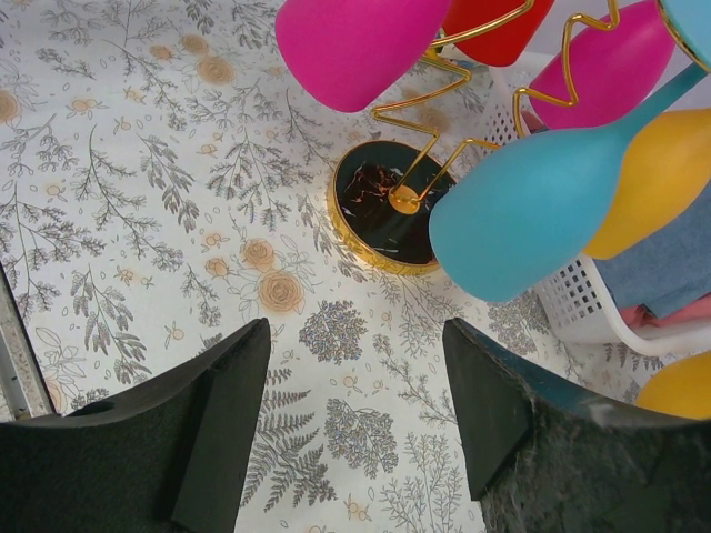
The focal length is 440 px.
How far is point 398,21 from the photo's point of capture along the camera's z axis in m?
0.241

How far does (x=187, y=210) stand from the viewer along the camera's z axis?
38.5cm

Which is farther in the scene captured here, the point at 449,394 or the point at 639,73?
the point at 449,394

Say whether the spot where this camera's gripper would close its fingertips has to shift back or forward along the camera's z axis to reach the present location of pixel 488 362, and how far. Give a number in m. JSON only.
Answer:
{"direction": "back", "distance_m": 0.049}

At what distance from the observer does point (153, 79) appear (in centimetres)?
43.2

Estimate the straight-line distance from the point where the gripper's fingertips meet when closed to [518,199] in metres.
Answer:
0.126

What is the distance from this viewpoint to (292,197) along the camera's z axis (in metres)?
0.429

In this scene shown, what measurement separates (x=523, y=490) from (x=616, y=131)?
0.651 ft

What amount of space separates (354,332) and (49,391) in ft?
0.759

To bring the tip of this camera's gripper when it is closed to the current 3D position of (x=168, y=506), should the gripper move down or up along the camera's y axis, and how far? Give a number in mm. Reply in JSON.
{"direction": "down", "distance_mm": 21}

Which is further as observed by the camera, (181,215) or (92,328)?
(181,215)

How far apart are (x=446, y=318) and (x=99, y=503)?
39.2cm

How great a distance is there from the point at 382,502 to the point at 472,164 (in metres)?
0.390

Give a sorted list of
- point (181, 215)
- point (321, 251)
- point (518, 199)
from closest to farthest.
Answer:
1. point (518, 199)
2. point (181, 215)
3. point (321, 251)

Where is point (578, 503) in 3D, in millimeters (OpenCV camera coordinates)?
(32, 34, 63)

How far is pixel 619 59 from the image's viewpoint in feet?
1.037

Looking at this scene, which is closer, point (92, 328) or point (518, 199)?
point (518, 199)

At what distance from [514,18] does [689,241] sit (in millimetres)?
283

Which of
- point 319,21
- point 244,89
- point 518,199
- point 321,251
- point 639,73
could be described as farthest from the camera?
point 244,89

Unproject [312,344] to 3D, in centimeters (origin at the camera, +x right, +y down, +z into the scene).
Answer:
(-4.0, 6.3, 37.3)

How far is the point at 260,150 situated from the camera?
43.9cm

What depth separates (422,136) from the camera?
530 mm

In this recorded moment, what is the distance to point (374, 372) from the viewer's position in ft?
1.250

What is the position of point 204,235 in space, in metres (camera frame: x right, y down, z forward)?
(-0.135, -0.031, 0.381)

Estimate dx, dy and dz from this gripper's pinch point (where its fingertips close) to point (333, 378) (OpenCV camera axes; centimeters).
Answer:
(-2.1, 7.1, 21.7)

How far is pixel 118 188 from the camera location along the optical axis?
372mm
